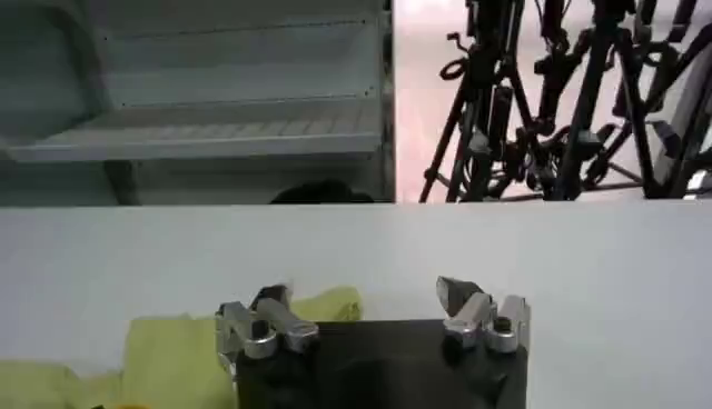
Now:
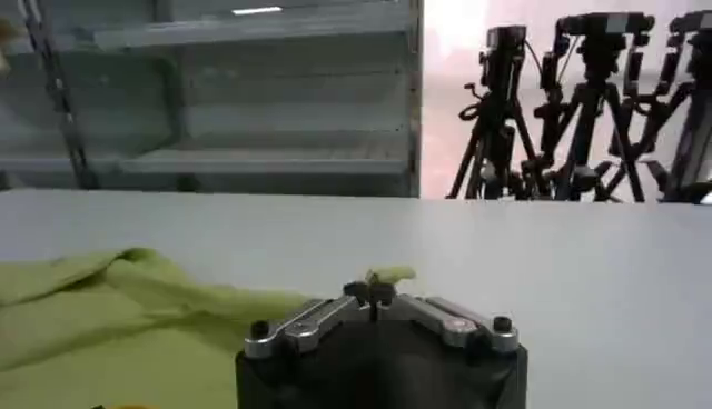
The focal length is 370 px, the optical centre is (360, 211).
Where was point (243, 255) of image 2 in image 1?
[99, 351]
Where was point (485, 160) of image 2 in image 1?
[474, 128]
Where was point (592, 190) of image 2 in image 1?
[594, 158]
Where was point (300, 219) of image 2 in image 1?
[220, 256]
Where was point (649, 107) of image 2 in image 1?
[659, 57]
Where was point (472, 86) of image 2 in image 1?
[456, 36]
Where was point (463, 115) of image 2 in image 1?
[445, 72]
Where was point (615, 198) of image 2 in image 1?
[616, 165]
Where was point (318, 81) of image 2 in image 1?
[266, 36]
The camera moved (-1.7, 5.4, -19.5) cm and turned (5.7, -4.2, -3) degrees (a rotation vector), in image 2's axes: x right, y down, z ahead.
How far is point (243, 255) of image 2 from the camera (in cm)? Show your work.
Match in image 1: (99, 351)
Lens distortion: small
Corrected for the turn = (99, 351) rotated by (-5.7, 4.2, 3) degrees = (120, 373)
Disparity in x = 120 - 243 = -123 px
Pixels from centre = 120 - 360 = -240 px
Depth = (focal length * move right - pixels from centre * move ahead) / disparity = (370 * (-1.7) - (-240) * (-19.5)) / (-123) = (-629 - 4680) / (-123) = -5309 / (-123) = 43.2 cm
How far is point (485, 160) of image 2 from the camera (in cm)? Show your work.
Match in image 1: (474, 128)
Lens distortion: small
Corrected for the turn = (474, 128) rotated by (-5.7, 4.2, 3) degrees = (506, 171)
Disparity in x = 506 - 485 = 21 px
Pixels from centre = 506 - 360 = 146 px
Depth = (focal length * move right - pixels from centre * move ahead) / disparity = (370 * (-1.7) - 146 * (-19.5)) / 21 = (-629 - (-2847)) / 21 = 2218 / 21 = 105.6 cm
